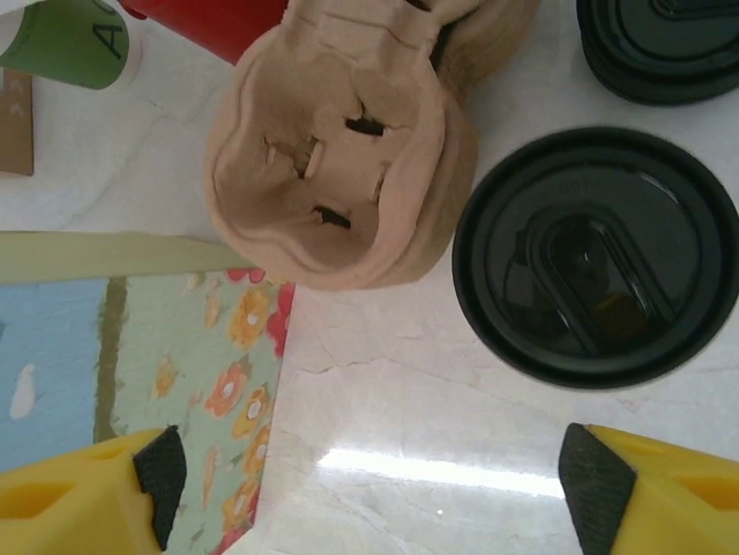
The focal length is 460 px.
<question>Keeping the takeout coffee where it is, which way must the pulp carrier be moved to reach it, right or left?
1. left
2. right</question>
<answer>2</answer>
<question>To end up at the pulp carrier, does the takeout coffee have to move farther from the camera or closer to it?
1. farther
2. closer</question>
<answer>1</answer>
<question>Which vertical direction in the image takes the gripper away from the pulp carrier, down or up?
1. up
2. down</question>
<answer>2</answer>
